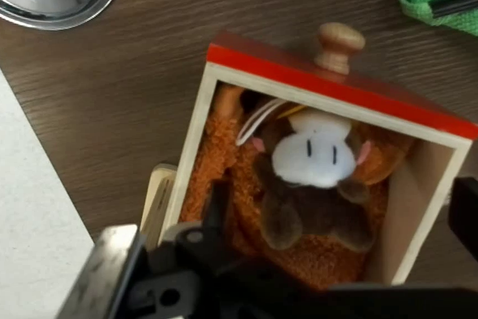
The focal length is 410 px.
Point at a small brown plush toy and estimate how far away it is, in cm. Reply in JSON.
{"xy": [310, 146], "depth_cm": 16.2}
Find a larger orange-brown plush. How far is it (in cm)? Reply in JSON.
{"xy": [231, 160], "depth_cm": 18.7}
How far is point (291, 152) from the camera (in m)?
0.164
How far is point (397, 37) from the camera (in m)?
0.241
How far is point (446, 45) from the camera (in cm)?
24.2
